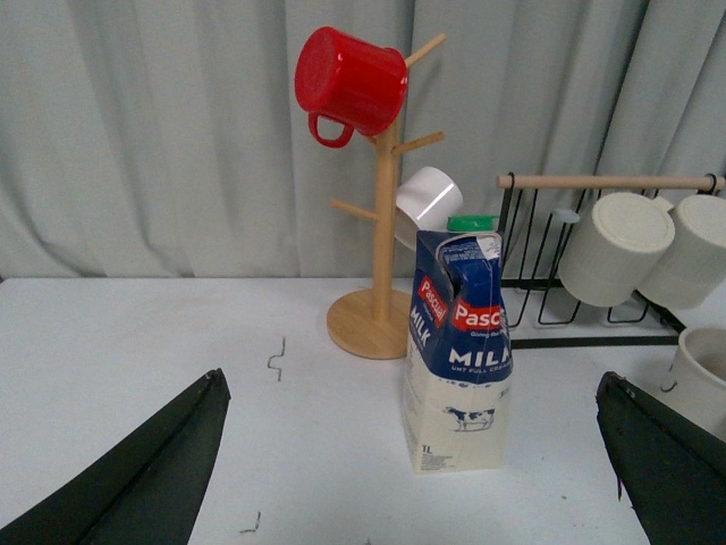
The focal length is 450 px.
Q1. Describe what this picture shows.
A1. A carton of Pascual milk stands on a white table in front of a wooden mug stand with a red mug and a white mug, with more white cups on and near a black rack to the right, a grey curtain behind, and two dark gripper fingers at the lower edges.

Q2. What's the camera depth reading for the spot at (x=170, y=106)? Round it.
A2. 47 cm

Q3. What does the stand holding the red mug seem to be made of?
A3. It seems to be made of light-coloured wood.

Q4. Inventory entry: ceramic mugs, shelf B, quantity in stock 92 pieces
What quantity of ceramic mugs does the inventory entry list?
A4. 92 pieces

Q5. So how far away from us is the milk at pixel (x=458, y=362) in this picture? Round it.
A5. 29 cm

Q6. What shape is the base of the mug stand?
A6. Round, like a flat disc

